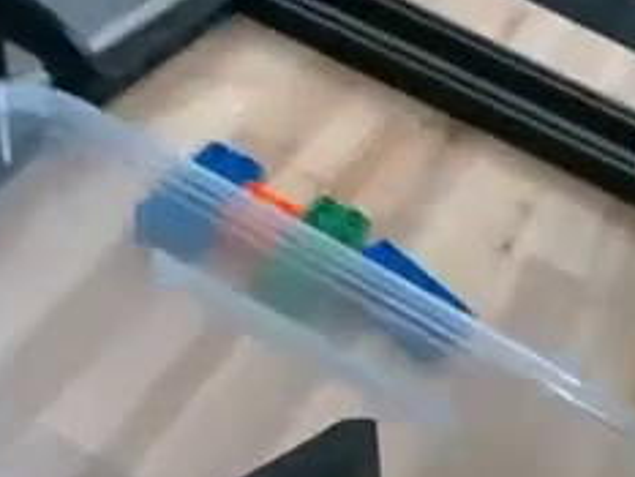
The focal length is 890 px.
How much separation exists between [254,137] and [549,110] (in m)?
0.200

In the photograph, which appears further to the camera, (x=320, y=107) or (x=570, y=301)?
(x=320, y=107)

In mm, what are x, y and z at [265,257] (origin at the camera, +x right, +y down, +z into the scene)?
(-24, 10, 466)

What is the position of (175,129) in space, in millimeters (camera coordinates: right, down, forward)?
(-74, -59, 528)

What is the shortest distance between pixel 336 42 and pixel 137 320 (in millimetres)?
258

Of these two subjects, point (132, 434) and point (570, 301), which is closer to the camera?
point (132, 434)

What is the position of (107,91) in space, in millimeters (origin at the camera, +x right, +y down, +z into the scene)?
(-108, -79, 530)

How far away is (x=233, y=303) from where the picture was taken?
0.443 m

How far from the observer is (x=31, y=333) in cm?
41.6

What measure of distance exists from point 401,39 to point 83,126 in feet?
1.191

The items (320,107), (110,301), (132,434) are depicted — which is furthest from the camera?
(320,107)

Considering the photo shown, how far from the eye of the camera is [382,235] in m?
0.492

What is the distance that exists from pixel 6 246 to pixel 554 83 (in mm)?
348

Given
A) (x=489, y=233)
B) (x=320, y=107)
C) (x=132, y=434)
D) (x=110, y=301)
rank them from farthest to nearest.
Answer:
1. (x=320, y=107)
2. (x=489, y=233)
3. (x=110, y=301)
4. (x=132, y=434)

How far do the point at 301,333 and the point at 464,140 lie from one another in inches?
7.77

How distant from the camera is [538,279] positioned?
0.485 metres

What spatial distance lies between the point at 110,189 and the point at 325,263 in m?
0.113

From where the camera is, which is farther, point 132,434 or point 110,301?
point 110,301

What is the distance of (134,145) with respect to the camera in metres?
0.300

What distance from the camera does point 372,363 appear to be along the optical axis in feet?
1.402

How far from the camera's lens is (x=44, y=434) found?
382 mm

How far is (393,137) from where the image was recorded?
1.822 feet

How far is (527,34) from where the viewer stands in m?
0.661
